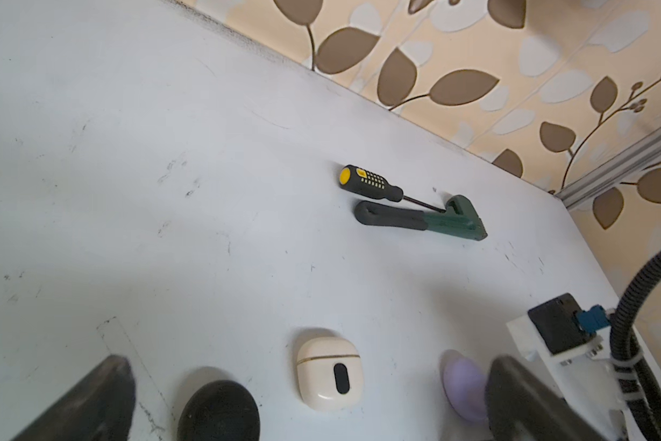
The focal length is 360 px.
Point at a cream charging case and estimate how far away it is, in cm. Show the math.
Pixel: (328, 357)
Opposite edges: (297, 377), (362, 369)
Apparent size = sqrt((362 - 297)^2 + (377 - 369)^2) = 65 px
Actual size: about 5.1 cm
Distance from the camera = focal length * actual size / apparent size = 360 * 5.1 / 65 = 28.2 cm
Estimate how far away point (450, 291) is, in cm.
41.9
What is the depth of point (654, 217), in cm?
70.8
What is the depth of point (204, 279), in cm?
27.4
